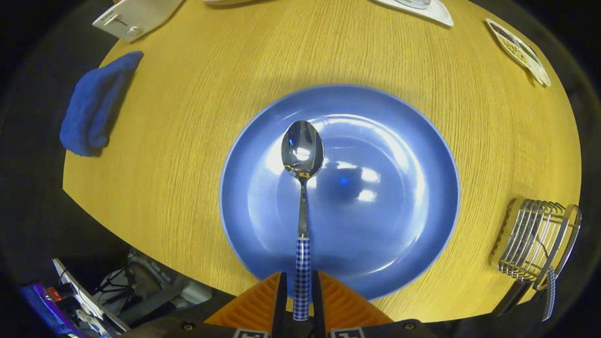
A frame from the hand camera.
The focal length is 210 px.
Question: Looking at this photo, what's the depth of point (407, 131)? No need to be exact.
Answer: Approximately 17 centimeters

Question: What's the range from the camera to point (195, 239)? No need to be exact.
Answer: Approximately 20 centimeters

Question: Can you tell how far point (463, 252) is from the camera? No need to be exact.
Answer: Approximately 16 centimeters

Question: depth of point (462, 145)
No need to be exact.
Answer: Approximately 18 centimeters

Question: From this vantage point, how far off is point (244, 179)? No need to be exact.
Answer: Approximately 18 centimeters

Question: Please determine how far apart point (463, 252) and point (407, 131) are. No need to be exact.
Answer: Approximately 16 centimeters

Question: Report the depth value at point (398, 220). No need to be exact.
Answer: Approximately 17 centimeters

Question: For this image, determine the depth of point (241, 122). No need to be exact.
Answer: Approximately 21 centimeters

